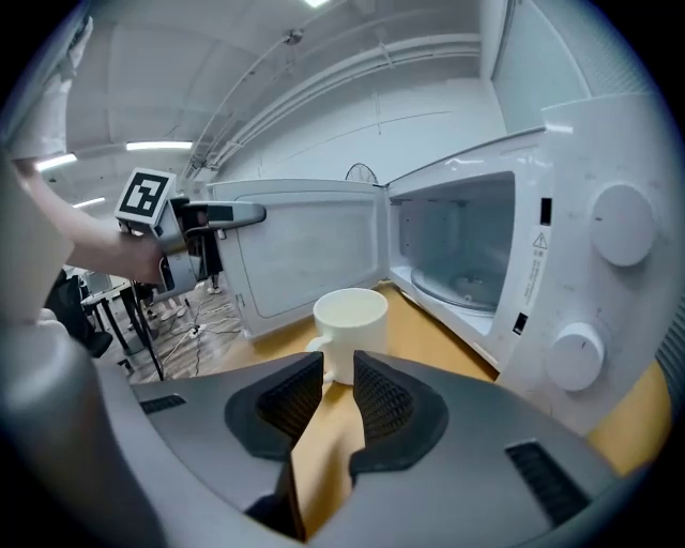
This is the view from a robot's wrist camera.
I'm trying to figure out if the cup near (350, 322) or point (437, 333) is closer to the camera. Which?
The cup near (350, 322).
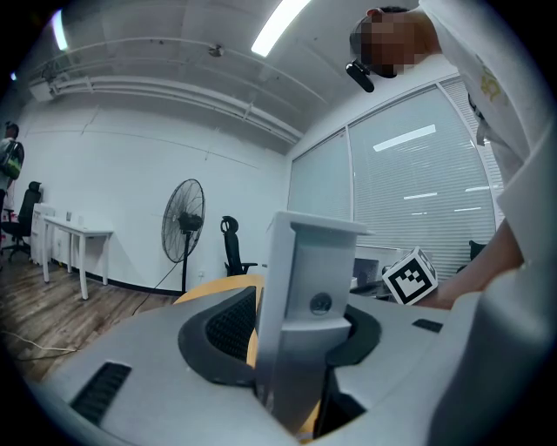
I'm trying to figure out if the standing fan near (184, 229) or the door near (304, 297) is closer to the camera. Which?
The door.
